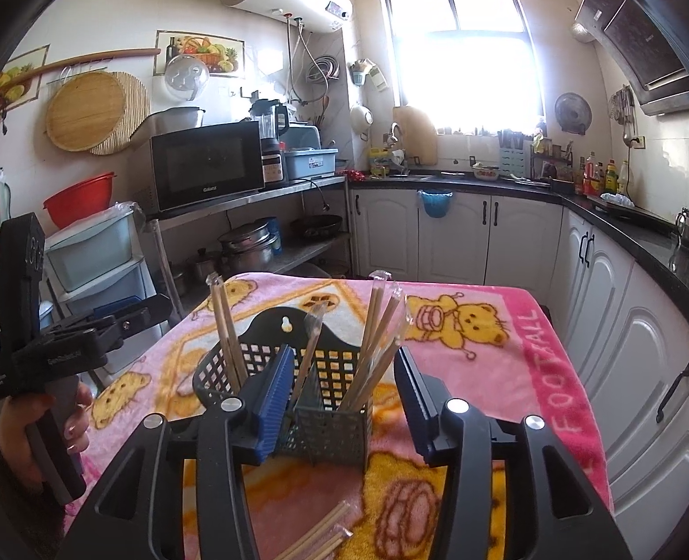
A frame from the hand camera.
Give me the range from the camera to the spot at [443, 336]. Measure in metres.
0.44

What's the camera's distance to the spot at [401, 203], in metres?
1.48

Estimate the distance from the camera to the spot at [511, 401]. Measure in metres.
0.29

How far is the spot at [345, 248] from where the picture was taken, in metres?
1.76

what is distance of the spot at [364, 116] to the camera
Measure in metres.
1.69

